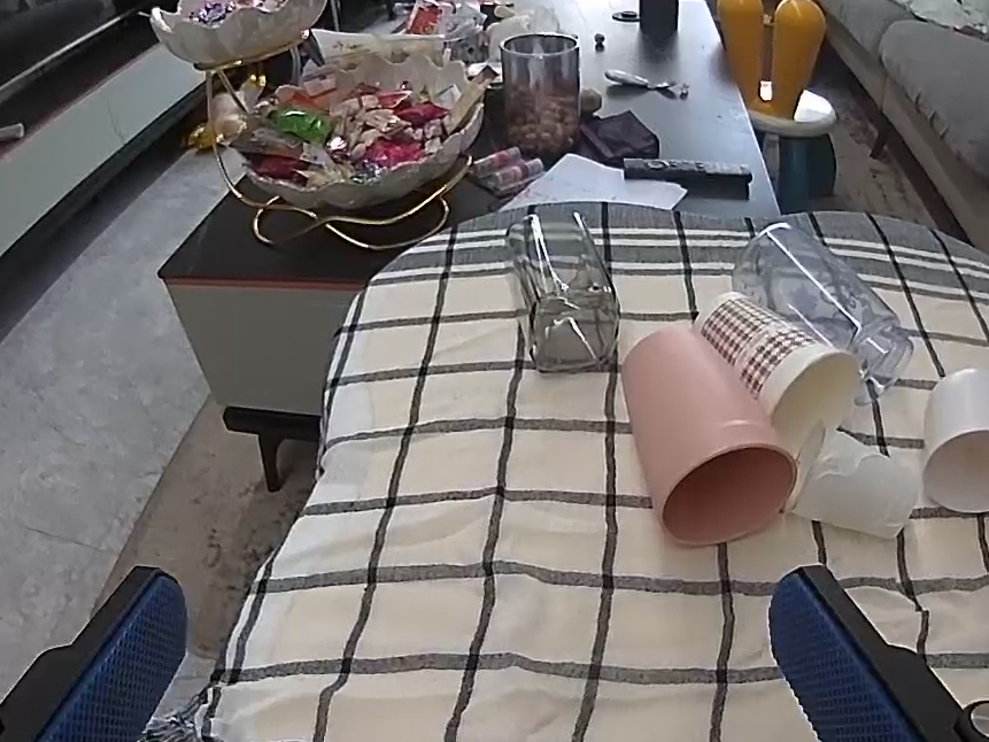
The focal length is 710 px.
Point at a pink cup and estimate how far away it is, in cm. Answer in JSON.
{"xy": [680, 383], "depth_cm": 34.6}
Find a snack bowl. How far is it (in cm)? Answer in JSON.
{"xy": [246, 30], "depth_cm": 58.1}
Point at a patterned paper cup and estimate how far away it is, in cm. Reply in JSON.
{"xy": [802, 377], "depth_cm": 34.0}
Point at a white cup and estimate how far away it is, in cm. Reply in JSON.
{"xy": [980, 465], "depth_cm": 31.1}
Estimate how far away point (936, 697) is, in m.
0.067
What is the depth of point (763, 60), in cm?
123.3
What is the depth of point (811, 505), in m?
0.327
